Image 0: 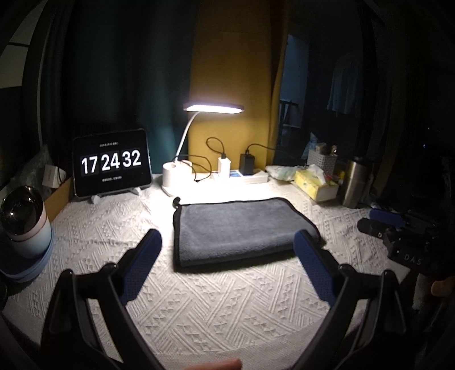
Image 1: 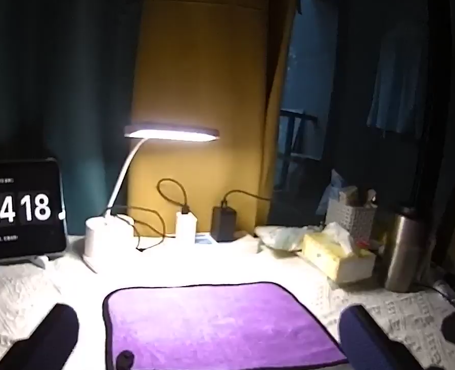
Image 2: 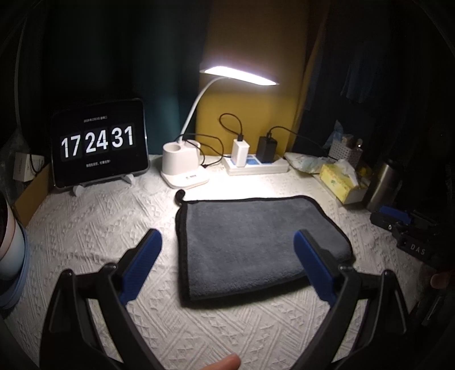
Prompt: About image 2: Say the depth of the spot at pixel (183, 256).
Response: ~0.214 metres.

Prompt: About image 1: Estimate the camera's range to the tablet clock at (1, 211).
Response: ~0.447 metres.

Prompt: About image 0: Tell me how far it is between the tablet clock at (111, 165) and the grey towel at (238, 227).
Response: ~0.400 metres.

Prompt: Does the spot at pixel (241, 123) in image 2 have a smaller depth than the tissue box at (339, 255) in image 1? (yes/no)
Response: Yes.

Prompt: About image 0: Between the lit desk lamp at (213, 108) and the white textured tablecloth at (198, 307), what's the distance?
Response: ~0.376 metres.

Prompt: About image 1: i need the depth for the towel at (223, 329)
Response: ~0.390 metres.

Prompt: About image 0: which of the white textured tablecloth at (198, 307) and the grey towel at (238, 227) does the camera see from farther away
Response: The grey towel.

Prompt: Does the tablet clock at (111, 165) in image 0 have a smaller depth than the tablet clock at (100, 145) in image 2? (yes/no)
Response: No.

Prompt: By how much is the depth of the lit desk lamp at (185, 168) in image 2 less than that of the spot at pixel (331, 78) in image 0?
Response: 1.014 metres.

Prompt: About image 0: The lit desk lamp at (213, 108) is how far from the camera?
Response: ~0.356 metres.

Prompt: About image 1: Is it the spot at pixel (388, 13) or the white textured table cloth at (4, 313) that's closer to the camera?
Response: The white textured table cloth at (4, 313).

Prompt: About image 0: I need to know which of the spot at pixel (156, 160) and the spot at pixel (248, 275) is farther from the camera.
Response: The spot at pixel (156, 160).

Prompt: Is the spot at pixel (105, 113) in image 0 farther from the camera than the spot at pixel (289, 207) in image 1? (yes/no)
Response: No.

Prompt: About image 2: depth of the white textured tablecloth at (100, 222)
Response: ~0.247 metres.

